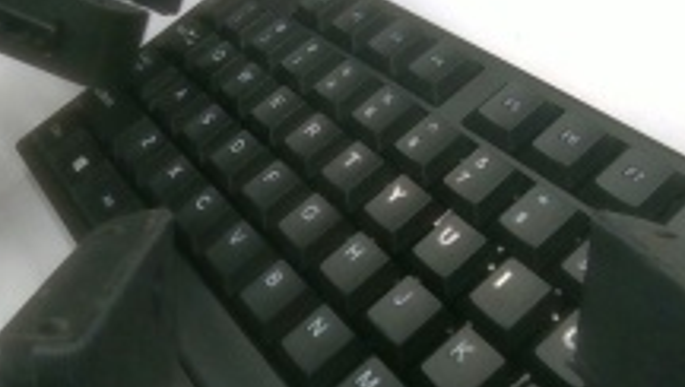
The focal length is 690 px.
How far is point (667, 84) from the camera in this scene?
0.672ft

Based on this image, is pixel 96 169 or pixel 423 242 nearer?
pixel 423 242

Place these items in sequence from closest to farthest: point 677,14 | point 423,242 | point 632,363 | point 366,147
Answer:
point 632,363, point 423,242, point 366,147, point 677,14

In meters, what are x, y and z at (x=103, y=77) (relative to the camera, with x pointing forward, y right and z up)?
(0.175, -0.062, 0.030)

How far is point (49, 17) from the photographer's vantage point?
166mm

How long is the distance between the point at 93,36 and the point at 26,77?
5.92 inches

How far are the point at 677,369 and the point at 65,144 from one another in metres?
0.208

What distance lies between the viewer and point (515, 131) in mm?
179

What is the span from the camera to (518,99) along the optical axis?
0.185 meters

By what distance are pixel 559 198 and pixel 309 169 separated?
2.70 inches

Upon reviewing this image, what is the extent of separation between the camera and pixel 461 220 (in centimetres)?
16.8

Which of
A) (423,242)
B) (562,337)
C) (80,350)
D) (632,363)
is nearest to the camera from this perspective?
(80,350)

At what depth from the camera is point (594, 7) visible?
0.762ft

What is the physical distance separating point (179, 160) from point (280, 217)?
43 mm

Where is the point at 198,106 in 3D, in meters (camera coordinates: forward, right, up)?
(0.225, -0.047, 0.028)

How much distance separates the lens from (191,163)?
0.209m

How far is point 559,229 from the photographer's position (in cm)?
15.9

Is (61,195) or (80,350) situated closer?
(80,350)

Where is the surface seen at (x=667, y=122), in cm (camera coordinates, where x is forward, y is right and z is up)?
(19.7, 9.1, 2.0)

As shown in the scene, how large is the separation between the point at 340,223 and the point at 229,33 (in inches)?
3.92

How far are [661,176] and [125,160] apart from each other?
0.154m

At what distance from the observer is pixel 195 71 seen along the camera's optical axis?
0.779ft

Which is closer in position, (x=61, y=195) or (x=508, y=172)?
(x=508, y=172)
